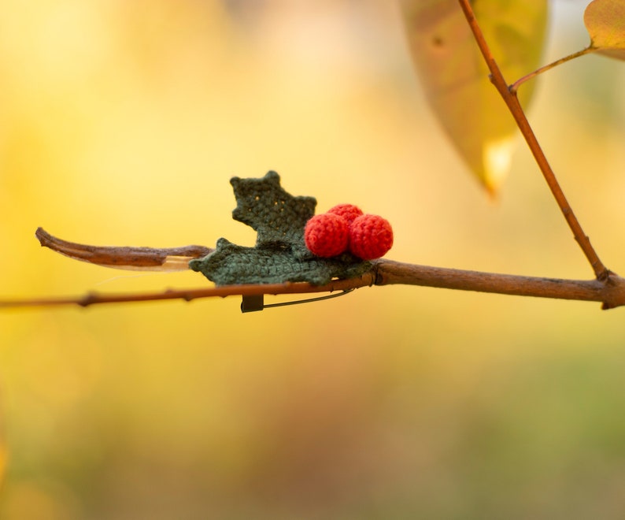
width of the thin branch spike near (126, 254):
0.6 cm
the crocheted holly brooch camera range:
25.3 cm
object length the leaf stem near (549, 67):
2.5 cm
the red yarn ball near (370, 237) grip opening:
1.2 cm
